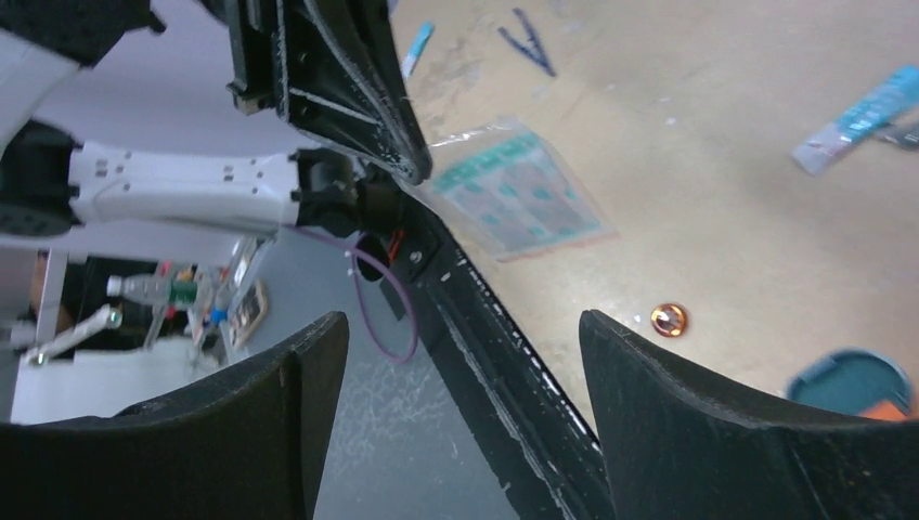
Is the target, the small turquoise tube near [891, 98], left or right of where the fingers are?
1. left
2. right
Answer:
2
What is the depth gap between the gripper fingertips and the small turquoise tube near [891, 98], along the approach direction only?
1. 12.5 cm
2. 8.7 cm
3. 18.0 cm
4. 25.8 cm
Answer:
3
